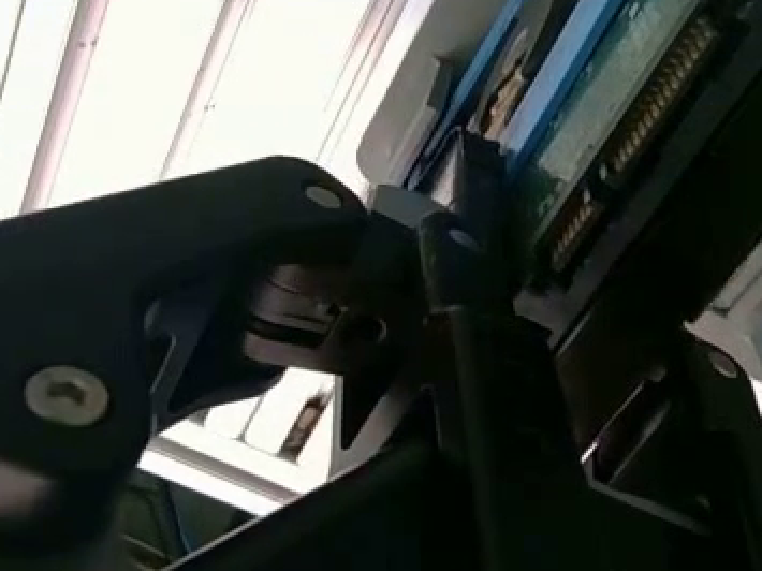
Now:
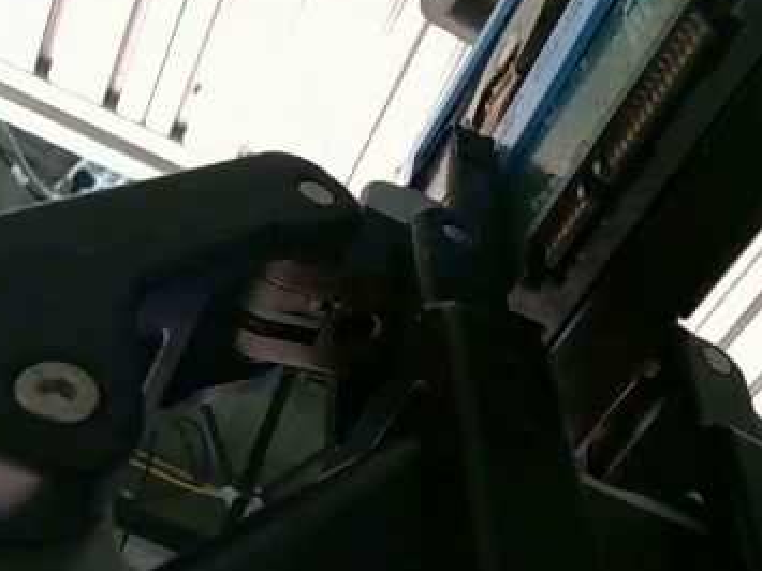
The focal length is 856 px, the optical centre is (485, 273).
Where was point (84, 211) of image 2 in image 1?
on the gripper
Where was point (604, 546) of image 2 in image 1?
on the gripper
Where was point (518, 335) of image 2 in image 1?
on the gripper
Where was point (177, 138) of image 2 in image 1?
hidden
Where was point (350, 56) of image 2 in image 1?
hidden
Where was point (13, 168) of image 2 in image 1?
out of view
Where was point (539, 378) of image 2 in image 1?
on the gripper
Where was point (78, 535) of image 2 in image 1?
on the gripper
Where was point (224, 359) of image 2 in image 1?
on the gripper
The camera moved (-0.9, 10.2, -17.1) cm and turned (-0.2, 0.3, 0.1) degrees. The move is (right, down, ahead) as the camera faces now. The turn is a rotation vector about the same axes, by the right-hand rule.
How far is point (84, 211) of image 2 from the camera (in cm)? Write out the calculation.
In image 1: it moves with the camera, so can't triangulate
Depth ≈ 8.8 cm
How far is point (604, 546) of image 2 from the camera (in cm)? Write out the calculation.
In image 1: it moves with the camera, so can't triangulate
Depth ≈ 8.5 cm
